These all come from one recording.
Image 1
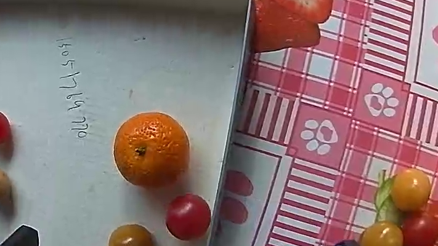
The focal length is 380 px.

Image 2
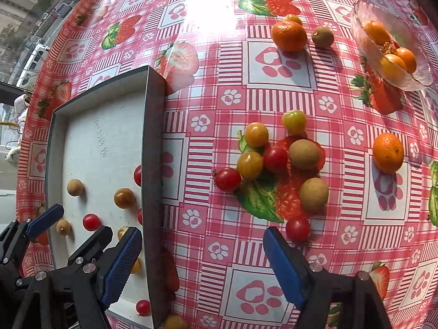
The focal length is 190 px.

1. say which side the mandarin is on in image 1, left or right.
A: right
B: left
B
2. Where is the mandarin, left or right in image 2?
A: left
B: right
B
